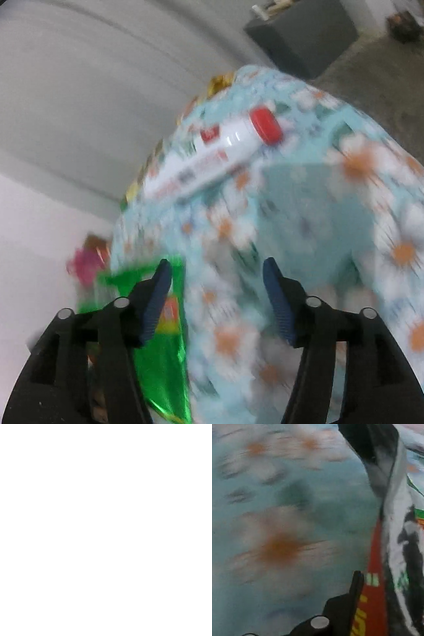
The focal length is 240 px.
What distance separates pixel (366, 513) from the camera?
A: 17.6 cm
B: 9.8 cm
Answer: A
Compute the depth of the crumpled snack wrapper at pixel (401, 510) in camera coordinates.
A: 17.2 cm
B: 8.3 cm
C: 35.7 cm
D: 4.0 cm
Answer: B
what is distance between the crumpled snack wrapper at pixel (401, 510) and the light blue flowered tablecloth at pixel (230, 494)
A: 7.6 cm
B: 11.6 cm
Answer: B
what depth is the light blue flowered tablecloth at pixel (230, 494) at
A: 15.2 cm
B: 7.2 cm
Answer: A
is the camera less than 10 cm away from pixel (213, 533)
A: Yes
B: No
Answer: B
